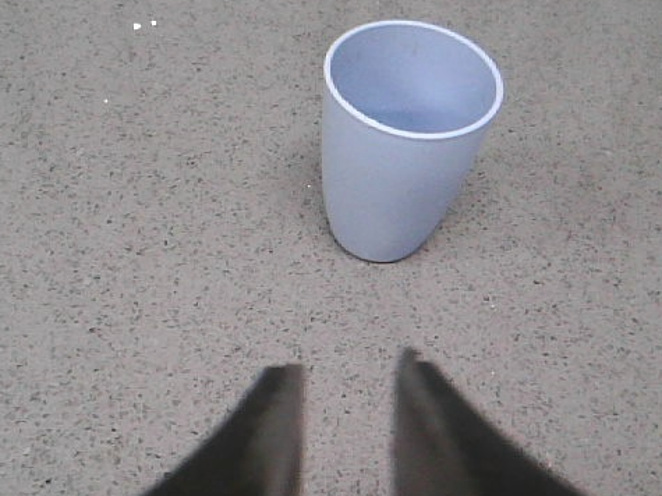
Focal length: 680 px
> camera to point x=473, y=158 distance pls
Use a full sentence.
From where the picture was taken, point x=473, y=158 is about 304 millimetres away.
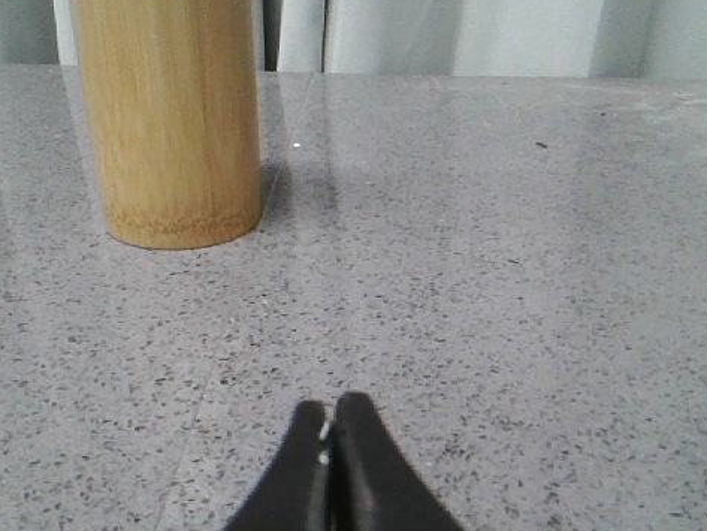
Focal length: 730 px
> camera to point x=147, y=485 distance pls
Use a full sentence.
From where the picture was taken, point x=147, y=485 is about 214 millimetres away.
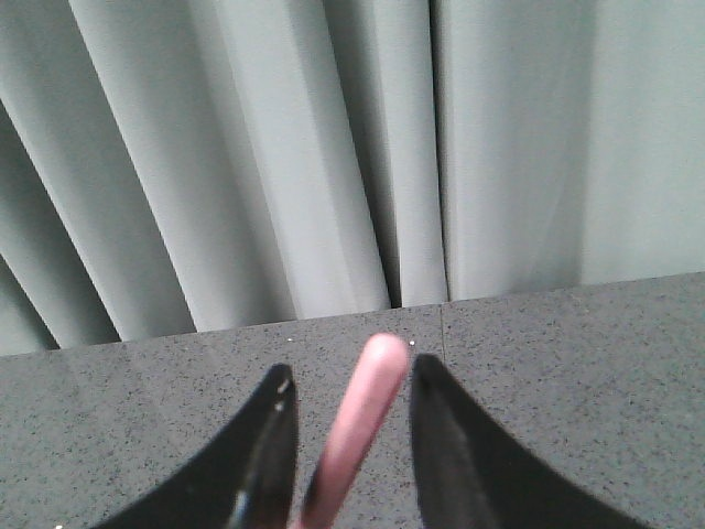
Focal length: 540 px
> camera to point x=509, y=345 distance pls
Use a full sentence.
From where the picture was taken, point x=509, y=345 is about 405 millimetres away.
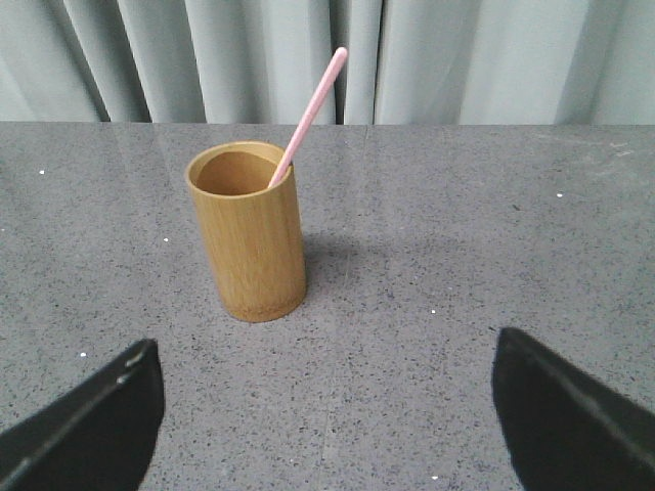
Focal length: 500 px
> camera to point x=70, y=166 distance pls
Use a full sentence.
From where the picture was taken, point x=70, y=166 is about 647 millimetres away.
